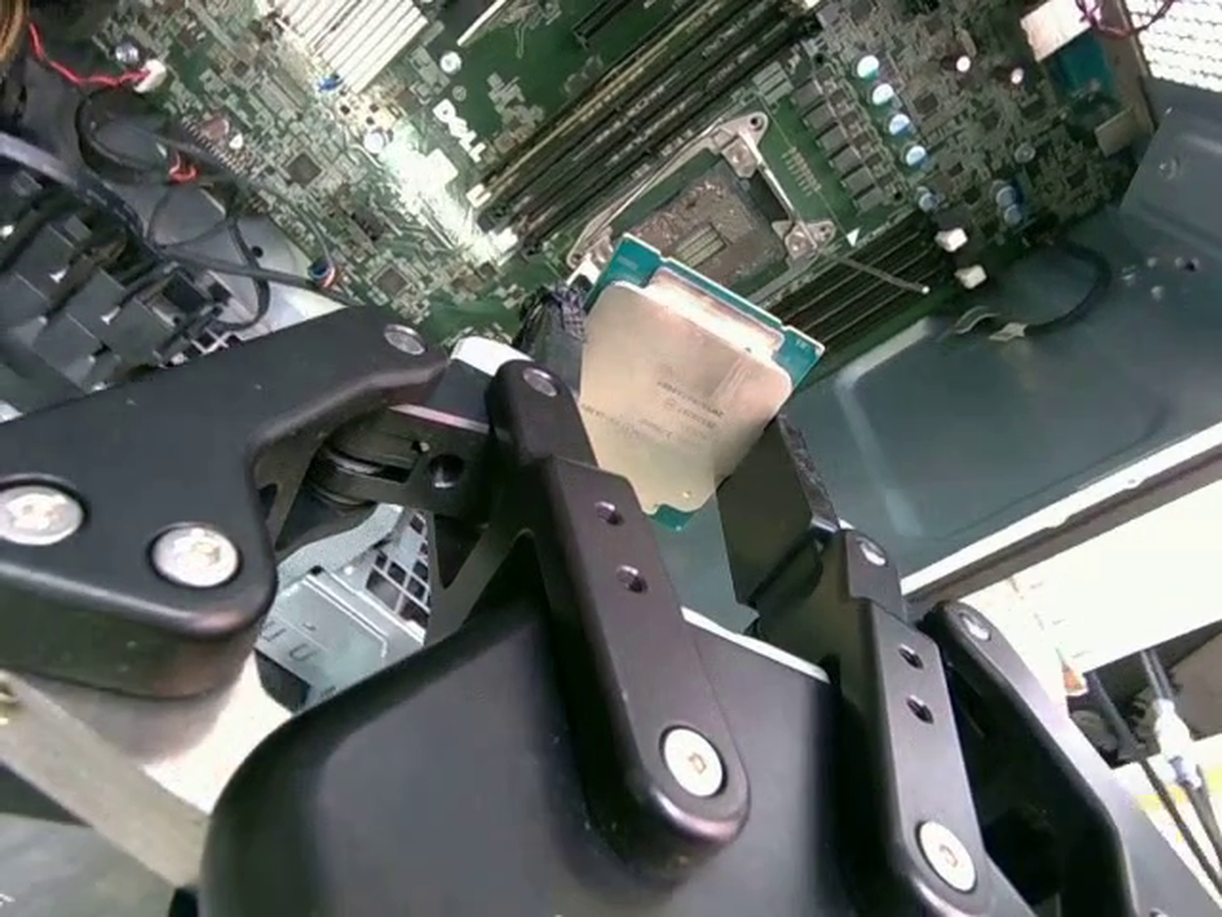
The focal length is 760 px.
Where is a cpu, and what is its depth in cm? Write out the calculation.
Pixel: (678, 392)
Edge pixels: (585, 340), (754, 440)
Size in the image = √((754 - 585)² + (440 - 340)²) = 196 px
Real size ≈ 4.1 cm
Depth = focal length × real size / size in the image = 760 × 4.1 / 196 = 15.9 cm
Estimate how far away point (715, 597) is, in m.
0.31
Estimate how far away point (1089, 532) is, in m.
0.23
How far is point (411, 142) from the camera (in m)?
0.31
